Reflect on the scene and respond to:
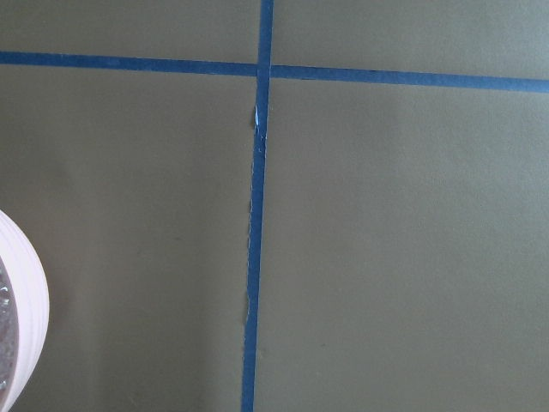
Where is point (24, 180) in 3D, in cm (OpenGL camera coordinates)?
(-20.1, 1.9, -31.6)

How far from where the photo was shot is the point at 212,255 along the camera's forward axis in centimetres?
32.2

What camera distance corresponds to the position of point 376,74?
0.32 metres

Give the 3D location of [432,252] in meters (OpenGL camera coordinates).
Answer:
(0.129, -0.040, -0.326)

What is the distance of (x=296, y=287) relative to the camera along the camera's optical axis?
0.32 metres

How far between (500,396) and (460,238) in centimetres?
13.8

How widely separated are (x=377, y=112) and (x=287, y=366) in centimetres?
22.0

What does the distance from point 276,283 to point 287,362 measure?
0.215 feet

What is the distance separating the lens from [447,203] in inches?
12.83

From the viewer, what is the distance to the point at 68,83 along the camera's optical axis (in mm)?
316

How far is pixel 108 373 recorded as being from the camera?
1.054 feet

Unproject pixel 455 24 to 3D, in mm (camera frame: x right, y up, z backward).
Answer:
(147, 147, -323)

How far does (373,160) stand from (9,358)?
0.30 metres

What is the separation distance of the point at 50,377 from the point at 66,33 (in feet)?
0.91

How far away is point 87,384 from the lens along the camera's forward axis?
321 mm

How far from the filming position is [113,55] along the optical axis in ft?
1.04

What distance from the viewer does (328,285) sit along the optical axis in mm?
325

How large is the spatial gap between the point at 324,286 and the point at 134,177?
0.583 ft
